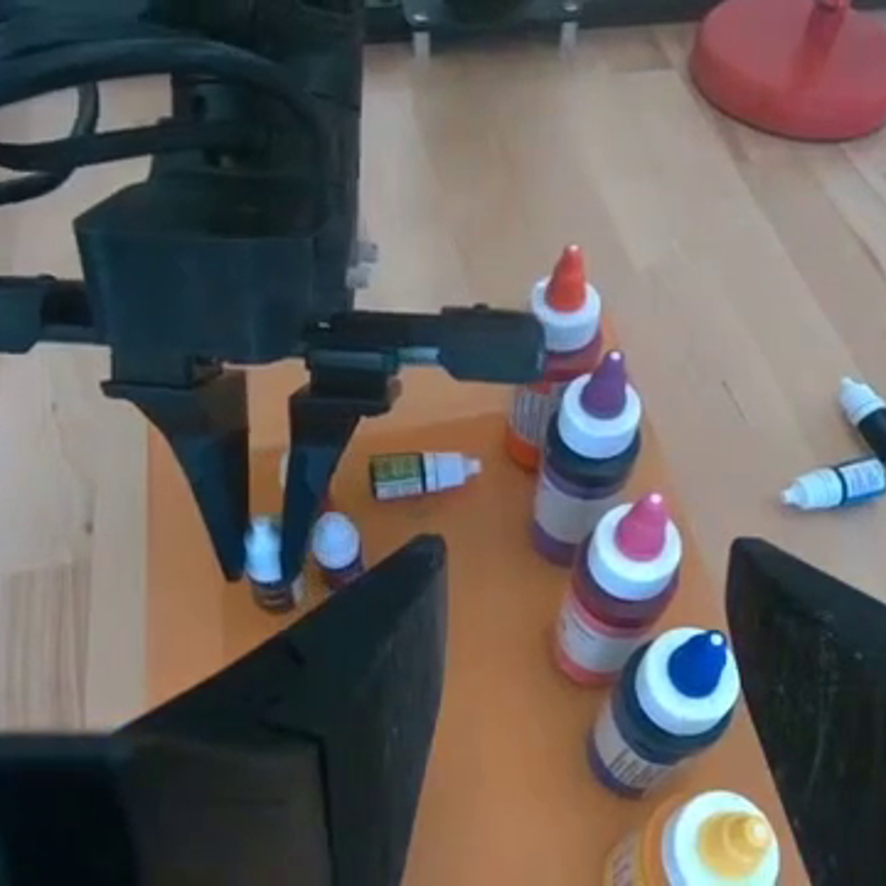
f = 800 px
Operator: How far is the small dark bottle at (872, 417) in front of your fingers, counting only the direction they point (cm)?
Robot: 26.6 cm or so.
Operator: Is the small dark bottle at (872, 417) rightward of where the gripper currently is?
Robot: yes
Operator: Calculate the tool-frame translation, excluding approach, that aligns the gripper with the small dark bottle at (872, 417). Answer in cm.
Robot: Move the gripper 15.5 cm to the right and 6.7 cm down.
